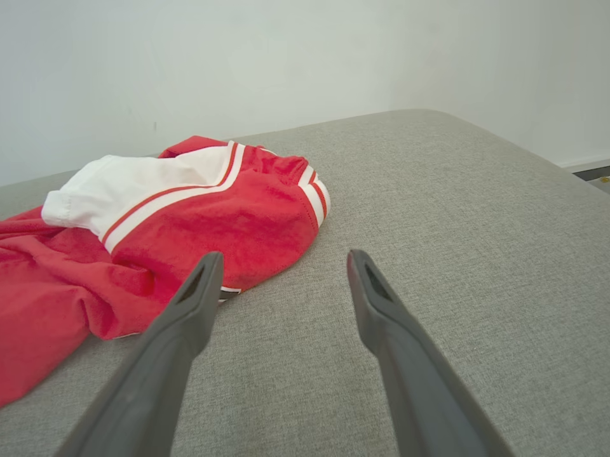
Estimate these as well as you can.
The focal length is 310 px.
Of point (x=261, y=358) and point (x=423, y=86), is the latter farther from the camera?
yep
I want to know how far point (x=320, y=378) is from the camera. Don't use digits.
sixteen centimetres
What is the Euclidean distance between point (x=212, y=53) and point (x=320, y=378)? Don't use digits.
fifty-seven centimetres
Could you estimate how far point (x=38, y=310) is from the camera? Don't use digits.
seventeen centimetres
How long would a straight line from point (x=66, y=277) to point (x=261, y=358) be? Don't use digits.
thirteen centimetres
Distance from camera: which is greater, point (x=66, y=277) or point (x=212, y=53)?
point (x=212, y=53)
